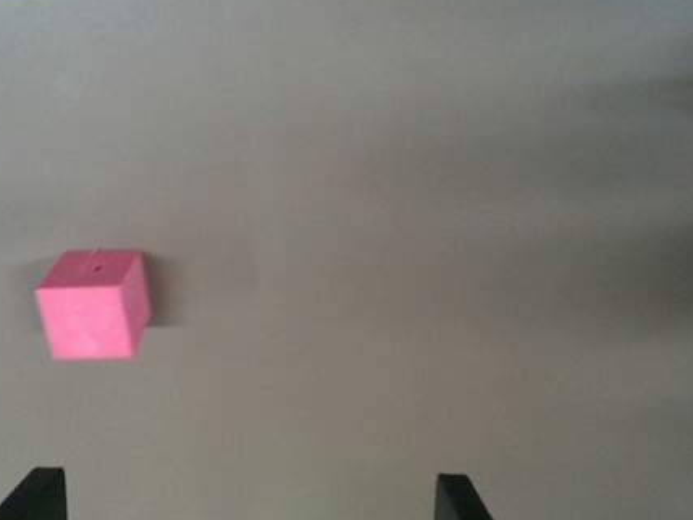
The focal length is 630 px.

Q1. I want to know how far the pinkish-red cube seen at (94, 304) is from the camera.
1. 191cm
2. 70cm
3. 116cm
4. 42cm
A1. 4

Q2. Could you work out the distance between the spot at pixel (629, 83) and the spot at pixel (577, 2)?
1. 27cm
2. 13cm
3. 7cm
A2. 3

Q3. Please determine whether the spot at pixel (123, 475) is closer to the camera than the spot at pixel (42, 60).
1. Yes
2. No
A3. 2

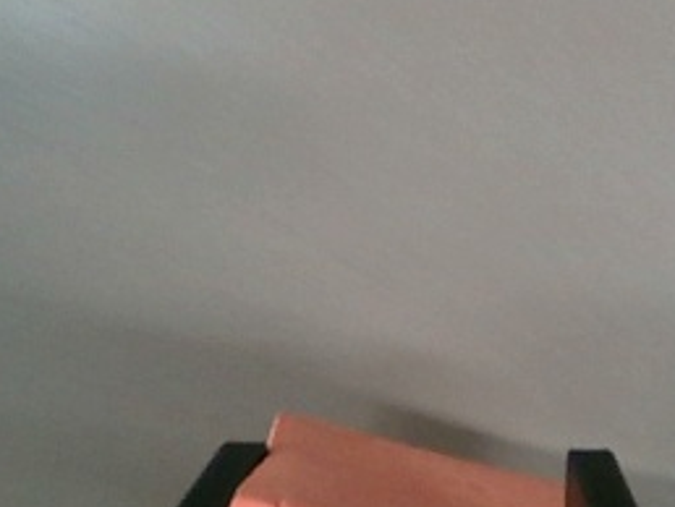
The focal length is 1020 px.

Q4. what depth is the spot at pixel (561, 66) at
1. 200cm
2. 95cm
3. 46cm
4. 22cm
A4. 4

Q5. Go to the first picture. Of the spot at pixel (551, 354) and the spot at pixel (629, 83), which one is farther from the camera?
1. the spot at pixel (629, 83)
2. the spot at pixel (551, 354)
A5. 2

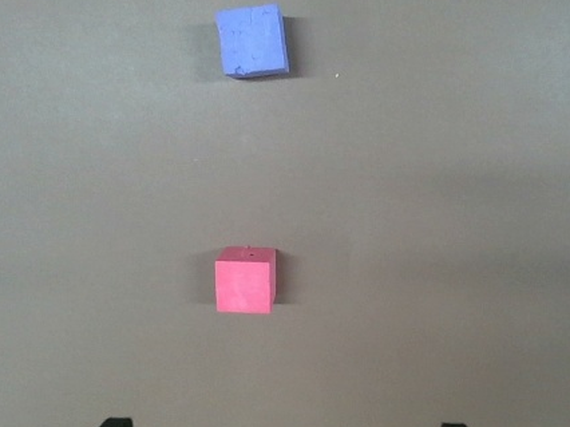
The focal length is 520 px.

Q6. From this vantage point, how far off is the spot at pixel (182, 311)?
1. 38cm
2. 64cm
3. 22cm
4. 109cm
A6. 2

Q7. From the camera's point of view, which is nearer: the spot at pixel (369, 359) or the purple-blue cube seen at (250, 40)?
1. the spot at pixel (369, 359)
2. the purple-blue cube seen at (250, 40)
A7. 2

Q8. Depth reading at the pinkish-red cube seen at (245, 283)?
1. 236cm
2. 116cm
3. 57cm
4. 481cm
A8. 3

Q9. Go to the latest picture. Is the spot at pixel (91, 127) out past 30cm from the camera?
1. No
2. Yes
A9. 2

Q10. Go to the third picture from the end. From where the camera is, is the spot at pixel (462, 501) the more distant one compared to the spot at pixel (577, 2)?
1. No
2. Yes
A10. 1

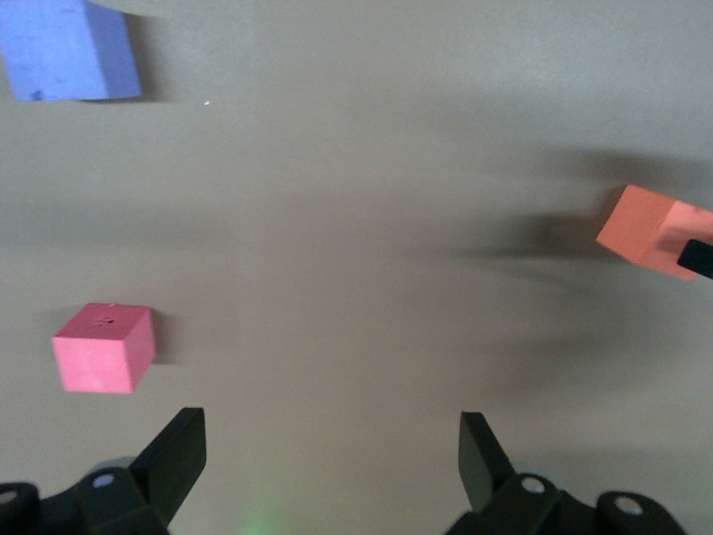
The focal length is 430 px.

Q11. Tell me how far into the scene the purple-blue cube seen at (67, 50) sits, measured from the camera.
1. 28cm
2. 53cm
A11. 1

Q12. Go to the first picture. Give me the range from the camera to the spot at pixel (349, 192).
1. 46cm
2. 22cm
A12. 1

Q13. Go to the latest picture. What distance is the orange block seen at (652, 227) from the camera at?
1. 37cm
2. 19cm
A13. 1

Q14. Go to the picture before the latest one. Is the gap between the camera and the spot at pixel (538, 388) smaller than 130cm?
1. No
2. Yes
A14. 2

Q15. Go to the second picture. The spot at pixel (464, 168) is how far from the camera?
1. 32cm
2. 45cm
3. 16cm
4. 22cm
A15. 4

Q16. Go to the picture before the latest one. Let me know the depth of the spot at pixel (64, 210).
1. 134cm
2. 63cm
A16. 2

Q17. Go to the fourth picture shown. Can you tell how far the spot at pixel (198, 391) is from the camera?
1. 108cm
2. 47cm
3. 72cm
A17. 2

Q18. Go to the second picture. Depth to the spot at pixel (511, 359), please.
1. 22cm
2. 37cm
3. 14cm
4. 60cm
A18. 1

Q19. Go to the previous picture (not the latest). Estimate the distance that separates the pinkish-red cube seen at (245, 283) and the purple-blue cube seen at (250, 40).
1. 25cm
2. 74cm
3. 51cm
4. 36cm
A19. 1

